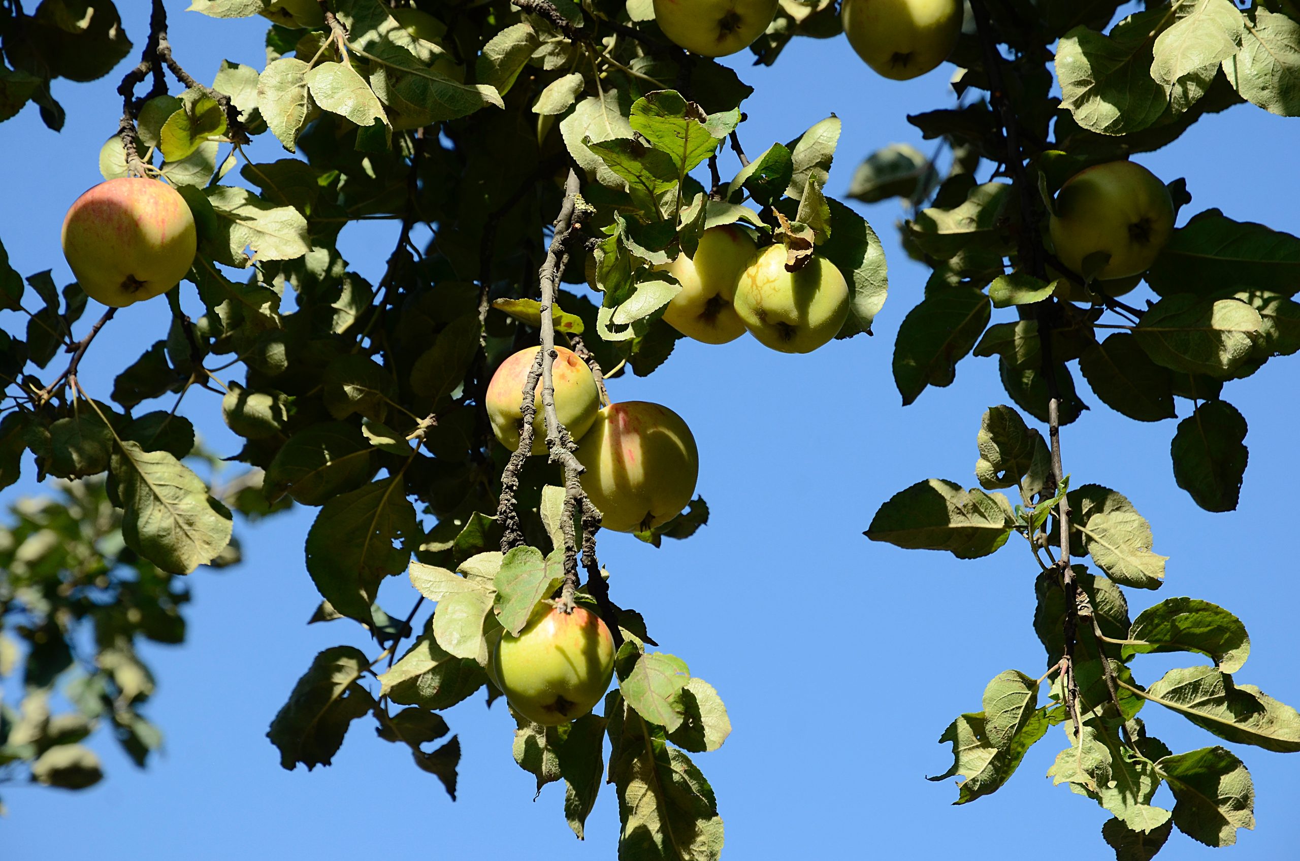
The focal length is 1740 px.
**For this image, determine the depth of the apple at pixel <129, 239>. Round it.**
Approx. 93 cm

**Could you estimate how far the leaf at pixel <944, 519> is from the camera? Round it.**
Approx. 100 cm

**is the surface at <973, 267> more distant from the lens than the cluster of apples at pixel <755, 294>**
Yes

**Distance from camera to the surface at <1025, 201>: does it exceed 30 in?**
Yes

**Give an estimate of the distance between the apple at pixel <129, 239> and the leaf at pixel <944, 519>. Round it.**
Approx. 48 cm

